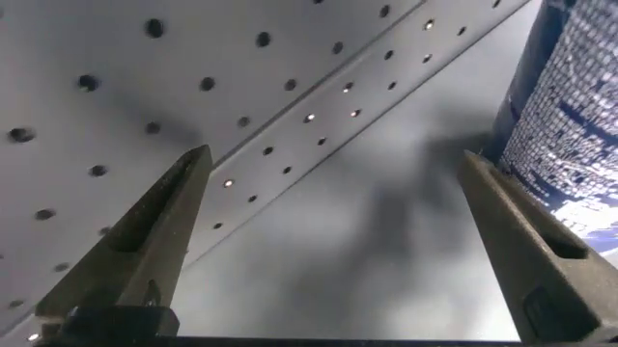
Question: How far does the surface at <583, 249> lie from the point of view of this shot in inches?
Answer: 3.2 inches.

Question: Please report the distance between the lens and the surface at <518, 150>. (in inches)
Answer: 4.2 inches.

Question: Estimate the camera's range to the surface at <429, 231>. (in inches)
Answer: 6.4 inches.

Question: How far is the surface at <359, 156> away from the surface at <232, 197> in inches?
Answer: 3.0 inches.

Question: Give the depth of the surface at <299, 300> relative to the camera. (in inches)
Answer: 6.5 inches.

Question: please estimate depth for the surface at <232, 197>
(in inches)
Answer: 6.8 inches.

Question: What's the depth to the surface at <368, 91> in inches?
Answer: 6.9 inches.

